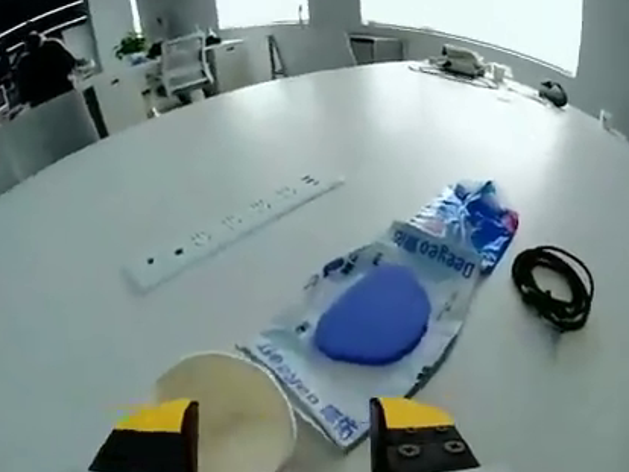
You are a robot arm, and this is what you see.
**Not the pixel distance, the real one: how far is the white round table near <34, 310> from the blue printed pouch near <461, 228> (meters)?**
0.468

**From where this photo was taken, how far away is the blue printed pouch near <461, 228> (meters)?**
0.294

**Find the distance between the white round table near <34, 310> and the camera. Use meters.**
0.251

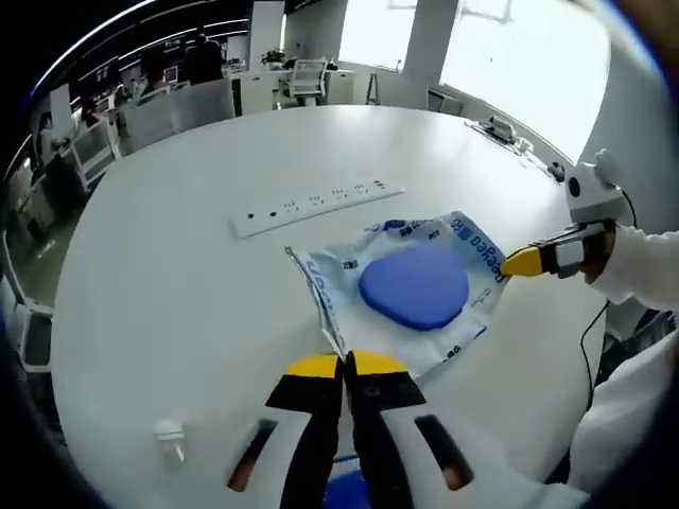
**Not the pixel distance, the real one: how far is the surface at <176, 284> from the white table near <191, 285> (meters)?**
0.024

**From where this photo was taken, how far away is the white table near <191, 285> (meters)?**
0.218

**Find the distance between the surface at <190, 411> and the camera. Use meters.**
0.131

